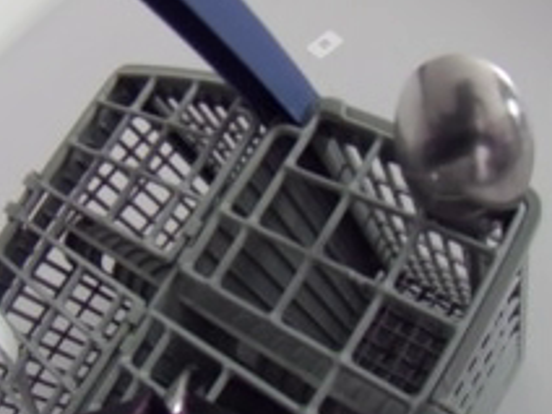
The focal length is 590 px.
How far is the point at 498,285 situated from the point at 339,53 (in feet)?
0.766

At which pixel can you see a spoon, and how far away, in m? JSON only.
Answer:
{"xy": [464, 128], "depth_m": 0.106}

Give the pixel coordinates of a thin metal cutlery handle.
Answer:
[175, 402]

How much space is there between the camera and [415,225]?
0.128 meters

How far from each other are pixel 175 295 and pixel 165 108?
0.064m

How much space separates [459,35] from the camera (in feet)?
0.980

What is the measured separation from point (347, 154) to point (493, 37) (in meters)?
0.186

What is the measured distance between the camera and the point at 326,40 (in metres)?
0.335

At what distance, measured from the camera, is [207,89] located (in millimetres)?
165

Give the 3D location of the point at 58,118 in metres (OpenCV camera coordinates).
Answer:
(-0.157, -0.067, 0.408)

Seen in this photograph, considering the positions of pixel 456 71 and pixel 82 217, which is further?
pixel 82 217

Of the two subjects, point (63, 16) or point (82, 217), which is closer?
point (82, 217)

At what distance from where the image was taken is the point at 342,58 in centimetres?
32.3

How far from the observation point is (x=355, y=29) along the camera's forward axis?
12.97 inches

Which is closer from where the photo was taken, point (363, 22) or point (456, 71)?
point (456, 71)

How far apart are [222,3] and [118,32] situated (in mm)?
349

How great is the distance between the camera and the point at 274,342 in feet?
0.419

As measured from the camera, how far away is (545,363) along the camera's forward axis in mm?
206

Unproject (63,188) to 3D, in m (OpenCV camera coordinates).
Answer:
(-0.066, -0.006, 0.176)
